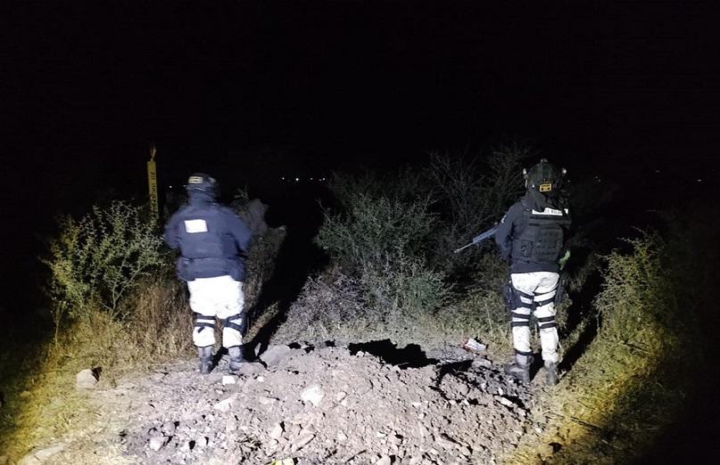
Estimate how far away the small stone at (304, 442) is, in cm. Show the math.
Edge pixels: (292, 450), (313, 434)
True size: about 19.6 cm
Size in pixels = sqrt((313 - 292)^2 + (450 - 434)^2) = 26 px
Focal length: about 510 px
Distance from the camera = focal length * true size / size in pixels = 510 * 19.6 / 26 = 384.5 cm
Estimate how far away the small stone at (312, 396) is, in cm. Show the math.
Edge pixels: (300, 394), (324, 394)
True size: about 19.9 cm
Size in pixels = 324 - 300 = 24 px
Distance from the camera = focal length * true size / size in pixels = 510 * 19.9 / 24 = 422.9 cm
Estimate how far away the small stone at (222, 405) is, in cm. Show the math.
Edge pixels: (213, 407), (234, 399)
True size: about 18.8 cm
Size in pixels = sqrt((234 - 213)^2 + (407 - 399)^2) = 22 px
Distance from the camera = focal length * true size / size in pixels = 510 * 18.8 / 22 = 435.8 cm
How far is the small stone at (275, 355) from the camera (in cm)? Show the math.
Edge pixels: (263, 362), (288, 346)
True size: about 31.7 cm
Size in pixels = sqrt((288 - 263)^2 + (362 - 346)^2) = 30 px
Distance from the camera = focal length * true size / size in pixels = 510 * 31.7 / 30 = 538.9 cm
